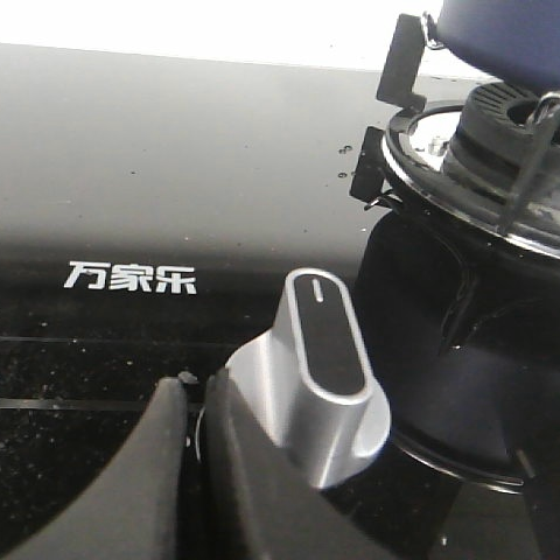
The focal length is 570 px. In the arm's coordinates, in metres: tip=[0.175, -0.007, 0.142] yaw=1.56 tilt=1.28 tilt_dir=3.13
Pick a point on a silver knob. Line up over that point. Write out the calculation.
Silver knob: at (320, 375)
Going straight down, the gripper lands at: (195, 420)
Offset right in the picture ≈ 0.026 m
Offset up in the picture ≈ 0.008 m
Picture right, in the arm's axes = (cos(yaw), sin(yaw)) = (cos(1.56), sin(1.56)) = (0.011, 1.000)
Picture up, in the arm's axes = (-sin(yaw), cos(yaw)) = (-1.000, 0.011)
Move = offset right * picture right + offset up * picture up = 0.026 * (0.011, 1.000) + 0.008 * (-1.000, 0.011) = (-0.008, 0.026) m
New position = tip + move = (0.175, -0.007) + (-0.008, 0.026) = (0.167, 0.019) m
Length of the move = sqrt((-0.008)^2 + 0.026^2) = 0.027 m
Lined up to begin with (within 0.02 m)? 0.027 >= 0.02, so no
